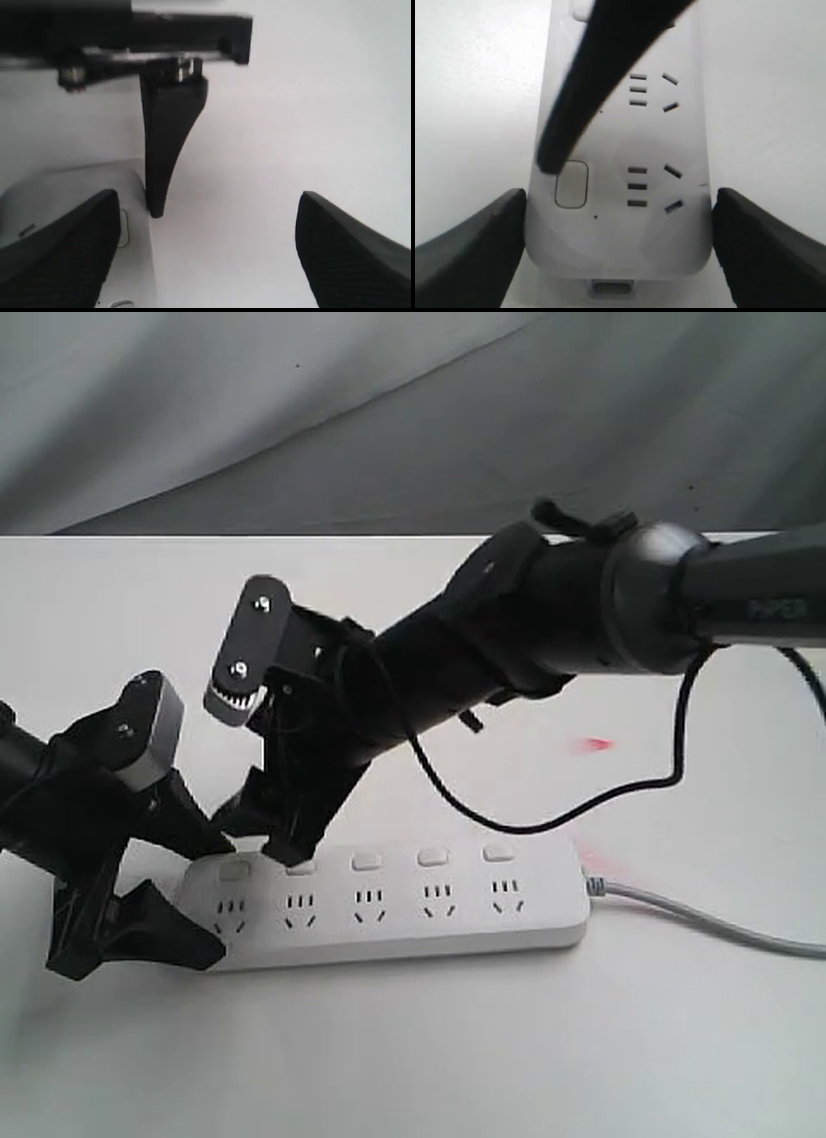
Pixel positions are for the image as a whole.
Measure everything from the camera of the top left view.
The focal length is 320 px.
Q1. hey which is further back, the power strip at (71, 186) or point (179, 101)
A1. The power strip at (71, 186)

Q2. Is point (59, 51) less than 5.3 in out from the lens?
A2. Yep

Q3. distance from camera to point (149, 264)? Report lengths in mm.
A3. 160 mm

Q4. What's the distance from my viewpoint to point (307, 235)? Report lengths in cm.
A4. 10.9 cm

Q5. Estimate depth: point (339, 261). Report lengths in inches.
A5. 3.5 in

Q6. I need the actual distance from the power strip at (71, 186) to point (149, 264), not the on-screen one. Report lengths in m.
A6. 0.057 m

